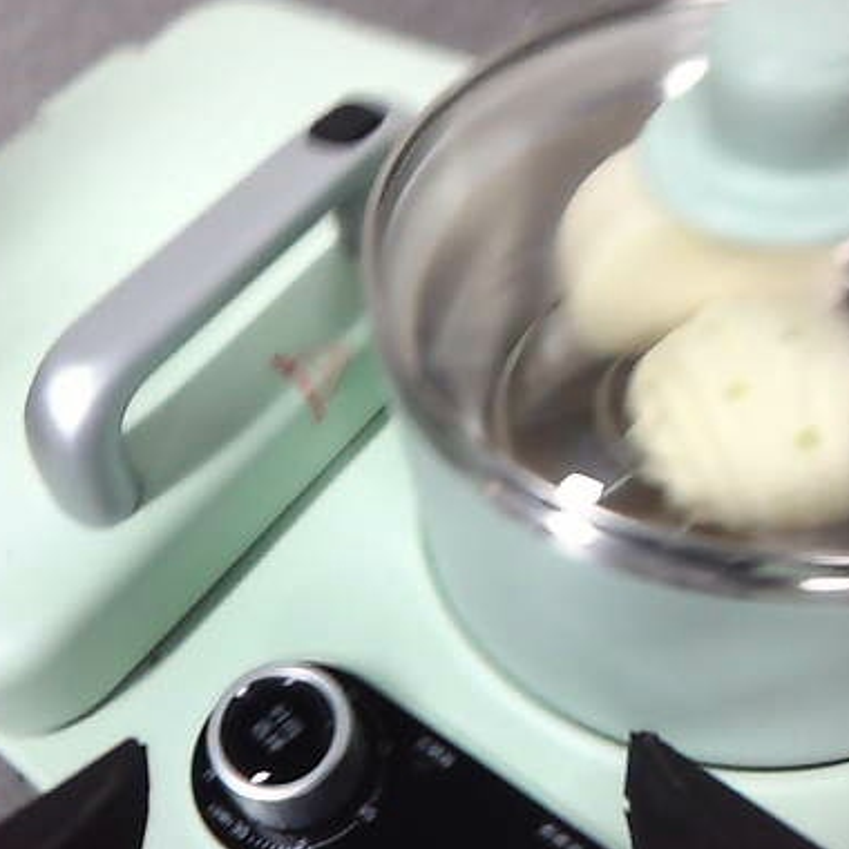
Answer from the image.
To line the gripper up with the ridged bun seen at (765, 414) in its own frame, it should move 7 centimeters to the right and 2 centimeters up.
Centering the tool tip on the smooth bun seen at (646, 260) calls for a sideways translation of 6 centimeters to the right.
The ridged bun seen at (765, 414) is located 12 centimeters from the end effector's fingertips.
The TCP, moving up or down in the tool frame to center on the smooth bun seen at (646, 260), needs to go 5 centimeters up.
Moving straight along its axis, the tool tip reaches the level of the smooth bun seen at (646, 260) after 13 centimeters.
